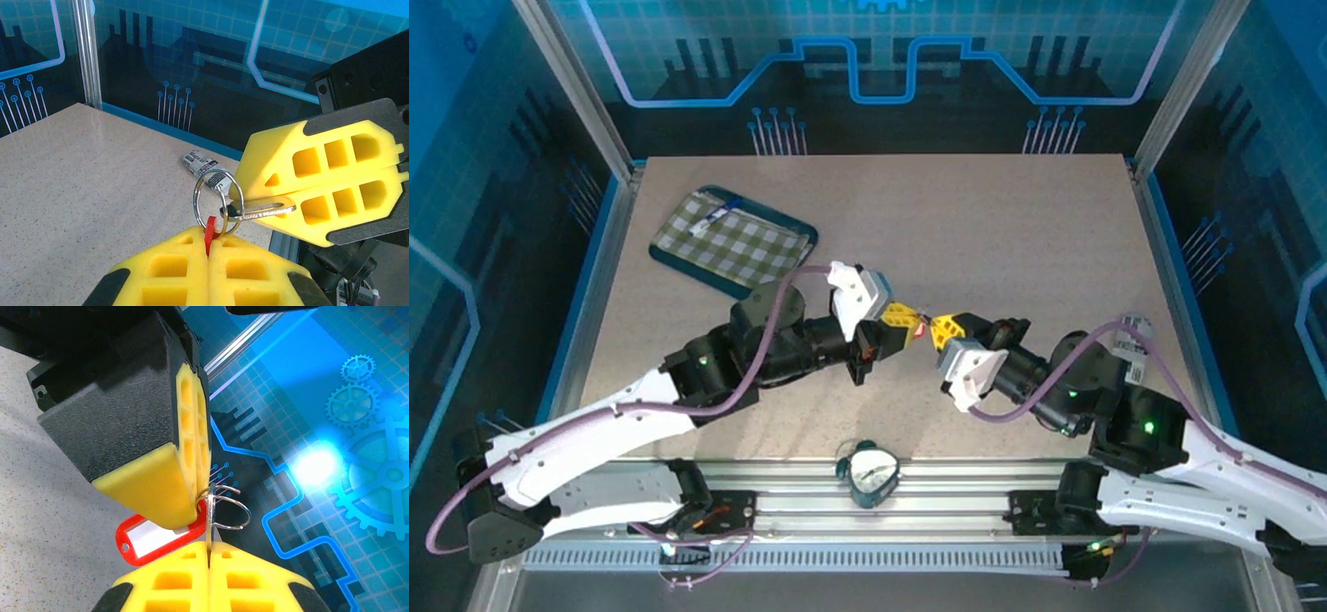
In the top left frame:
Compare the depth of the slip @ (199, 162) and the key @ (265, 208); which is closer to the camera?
the key
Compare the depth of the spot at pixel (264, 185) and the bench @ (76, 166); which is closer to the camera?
the spot at pixel (264, 185)
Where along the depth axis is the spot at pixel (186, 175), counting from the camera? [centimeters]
62.3 centimeters
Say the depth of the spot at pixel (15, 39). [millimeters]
587 millimeters
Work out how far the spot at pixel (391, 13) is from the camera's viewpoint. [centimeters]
46.6 centimeters
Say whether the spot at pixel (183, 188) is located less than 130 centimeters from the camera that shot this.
yes
